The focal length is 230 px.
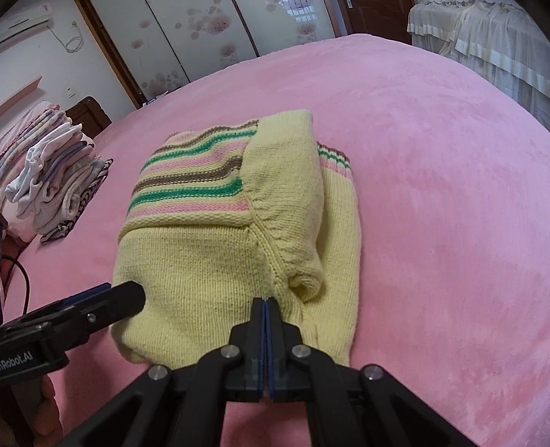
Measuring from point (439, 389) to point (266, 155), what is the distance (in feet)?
0.556

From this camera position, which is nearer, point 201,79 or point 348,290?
point 348,290

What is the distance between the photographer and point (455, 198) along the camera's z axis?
0.445 feet

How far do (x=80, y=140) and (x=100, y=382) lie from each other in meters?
0.608

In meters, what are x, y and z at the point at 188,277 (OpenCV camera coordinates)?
(-0.049, 0.030, 0.124)

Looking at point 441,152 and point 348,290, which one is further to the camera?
point 441,152

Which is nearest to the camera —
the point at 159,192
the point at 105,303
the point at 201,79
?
the point at 105,303

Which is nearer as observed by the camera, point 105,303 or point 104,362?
point 105,303

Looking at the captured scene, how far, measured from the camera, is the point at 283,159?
14.4 centimetres

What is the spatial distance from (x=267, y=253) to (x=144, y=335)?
0.094 meters

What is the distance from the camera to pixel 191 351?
0.369 ft

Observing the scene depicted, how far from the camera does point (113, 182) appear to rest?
0.435m

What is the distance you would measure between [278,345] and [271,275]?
4.1 centimetres

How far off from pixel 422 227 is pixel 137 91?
279.3 centimetres

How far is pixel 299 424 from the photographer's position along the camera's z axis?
0.270ft

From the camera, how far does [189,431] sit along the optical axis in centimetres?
3.8

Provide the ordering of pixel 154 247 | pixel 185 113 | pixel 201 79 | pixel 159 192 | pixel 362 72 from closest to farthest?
pixel 154 247
pixel 159 192
pixel 362 72
pixel 185 113
pixel 201 79

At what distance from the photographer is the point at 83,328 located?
8.3cm

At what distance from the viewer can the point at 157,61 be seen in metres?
1.677

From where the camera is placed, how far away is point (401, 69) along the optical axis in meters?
0.351

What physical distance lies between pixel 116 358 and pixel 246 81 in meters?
0.715

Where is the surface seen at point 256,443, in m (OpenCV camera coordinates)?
(-0.008, 0.113, 0.080)

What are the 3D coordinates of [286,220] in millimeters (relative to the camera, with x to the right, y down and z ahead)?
(6, -1, 124)
